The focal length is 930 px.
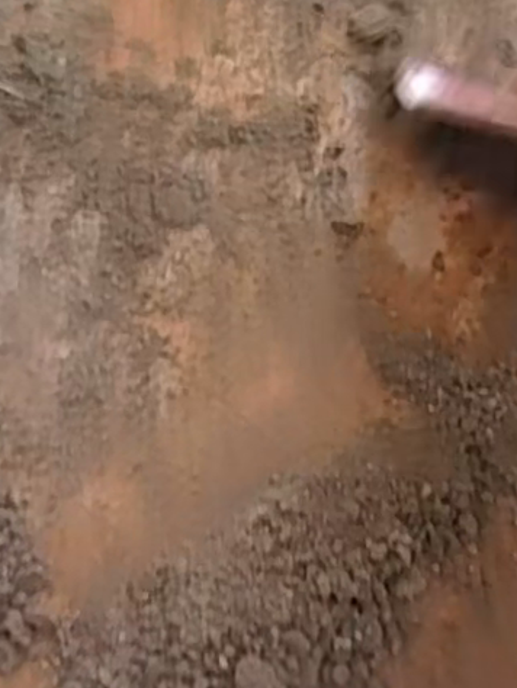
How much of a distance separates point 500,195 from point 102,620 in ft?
1.072

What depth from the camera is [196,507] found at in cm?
50.9

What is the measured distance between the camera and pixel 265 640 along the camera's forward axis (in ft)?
1.590

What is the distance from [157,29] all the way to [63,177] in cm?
10.6

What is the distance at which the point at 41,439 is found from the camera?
0.512 meters

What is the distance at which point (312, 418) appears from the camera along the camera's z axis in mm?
514

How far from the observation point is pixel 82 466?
51.2 centimetres

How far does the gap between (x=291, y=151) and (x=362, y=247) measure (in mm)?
71

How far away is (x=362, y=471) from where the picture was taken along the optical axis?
50.1 cm

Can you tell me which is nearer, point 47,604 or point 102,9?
point 47,604

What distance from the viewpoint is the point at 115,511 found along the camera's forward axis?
20.02 inches

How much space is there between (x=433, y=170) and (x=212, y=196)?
0.130 metres

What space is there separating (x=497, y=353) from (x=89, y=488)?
24.0 centimetres

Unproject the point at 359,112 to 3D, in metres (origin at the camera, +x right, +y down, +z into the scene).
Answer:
(0.060, -0.137, 0.545)

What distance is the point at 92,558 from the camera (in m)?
0.505

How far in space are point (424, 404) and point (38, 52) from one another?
11.89 inches

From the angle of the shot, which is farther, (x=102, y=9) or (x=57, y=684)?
(x=102, y=9)

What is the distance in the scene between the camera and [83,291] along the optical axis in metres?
0.525

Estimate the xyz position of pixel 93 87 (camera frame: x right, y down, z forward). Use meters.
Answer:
(-0.096, -0.150, 0.540)

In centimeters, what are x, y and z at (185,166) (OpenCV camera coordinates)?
(-4.2, -10.3, 53.6)
